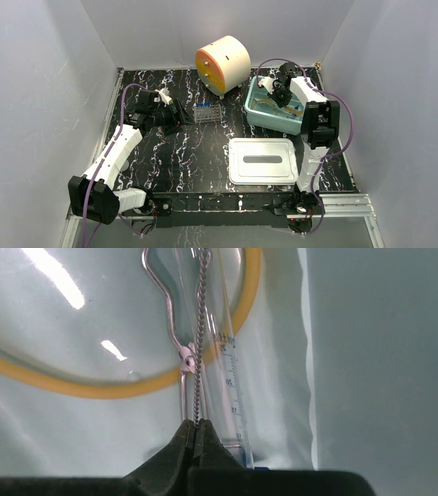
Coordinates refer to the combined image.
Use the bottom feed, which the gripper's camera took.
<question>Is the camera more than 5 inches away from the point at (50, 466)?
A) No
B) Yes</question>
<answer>B)</answer>
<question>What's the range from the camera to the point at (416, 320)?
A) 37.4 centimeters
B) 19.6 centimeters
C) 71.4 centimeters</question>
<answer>B)</answer>
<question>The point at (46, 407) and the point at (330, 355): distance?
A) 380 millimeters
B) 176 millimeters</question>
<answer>B)</answer>
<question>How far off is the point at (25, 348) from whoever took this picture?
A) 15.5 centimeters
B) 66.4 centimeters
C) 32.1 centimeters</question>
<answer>A)</answer>
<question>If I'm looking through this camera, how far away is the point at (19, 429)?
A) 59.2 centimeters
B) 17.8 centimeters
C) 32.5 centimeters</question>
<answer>B)</answer>
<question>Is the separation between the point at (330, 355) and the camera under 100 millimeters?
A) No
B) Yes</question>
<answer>A)</answer>
